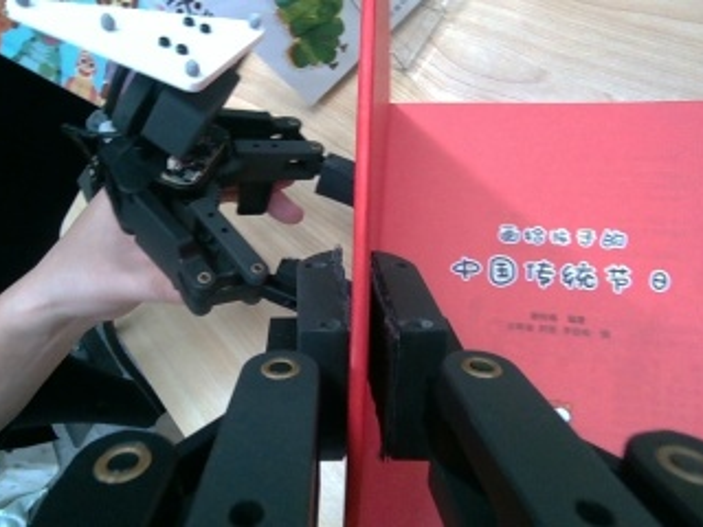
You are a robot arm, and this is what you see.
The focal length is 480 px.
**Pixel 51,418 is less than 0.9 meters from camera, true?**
Yes.

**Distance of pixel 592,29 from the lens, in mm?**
282 millimeters.

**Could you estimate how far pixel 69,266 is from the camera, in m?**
0.243 meters.

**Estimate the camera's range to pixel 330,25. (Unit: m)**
0.322 meters.

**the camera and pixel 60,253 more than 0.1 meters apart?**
Yes.

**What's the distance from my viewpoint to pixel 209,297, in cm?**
19.1 centimeters.

